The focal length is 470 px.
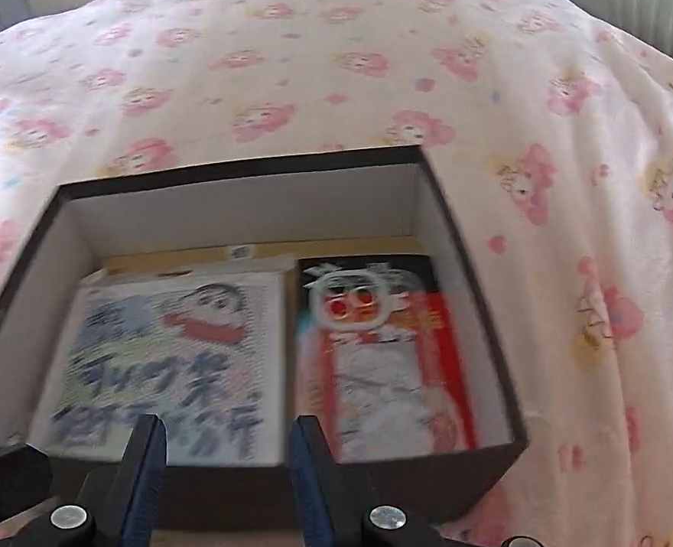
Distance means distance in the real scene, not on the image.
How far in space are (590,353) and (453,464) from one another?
0.170 metres

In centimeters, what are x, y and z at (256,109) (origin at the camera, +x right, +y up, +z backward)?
(-9.2, 20.5, -56.1)

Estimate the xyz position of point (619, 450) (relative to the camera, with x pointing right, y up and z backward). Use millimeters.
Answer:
(192, -107, -253)

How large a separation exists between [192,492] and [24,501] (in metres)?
0.115

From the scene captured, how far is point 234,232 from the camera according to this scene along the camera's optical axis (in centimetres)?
37.8

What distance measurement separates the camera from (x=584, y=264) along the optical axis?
0.340 m

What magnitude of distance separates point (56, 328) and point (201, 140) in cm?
29.5

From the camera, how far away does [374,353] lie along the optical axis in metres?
0.287

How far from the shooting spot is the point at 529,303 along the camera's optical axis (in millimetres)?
339

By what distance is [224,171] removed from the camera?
1.110 ft

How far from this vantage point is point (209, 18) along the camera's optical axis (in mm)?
801

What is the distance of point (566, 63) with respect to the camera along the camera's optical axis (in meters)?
0.508

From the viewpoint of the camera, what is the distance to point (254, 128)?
531mm

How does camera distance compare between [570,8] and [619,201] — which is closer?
[619,201]

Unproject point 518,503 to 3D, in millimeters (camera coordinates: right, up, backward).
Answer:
(117, -132, -247)

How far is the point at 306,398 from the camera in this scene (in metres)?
0.270

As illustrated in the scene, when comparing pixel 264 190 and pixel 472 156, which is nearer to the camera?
pixel 264 190

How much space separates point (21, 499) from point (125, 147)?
1.691 feet

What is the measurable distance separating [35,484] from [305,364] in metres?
0.198

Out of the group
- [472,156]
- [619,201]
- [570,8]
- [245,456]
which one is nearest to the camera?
[245,456]

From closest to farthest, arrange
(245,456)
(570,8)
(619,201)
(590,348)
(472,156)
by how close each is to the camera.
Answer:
1. (245,456)
2. (590,348)
3. (619,201)
4. (472,156)
5. (570,8)

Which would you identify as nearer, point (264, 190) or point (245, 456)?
point (245, 456)

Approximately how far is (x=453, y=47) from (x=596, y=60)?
0.203m
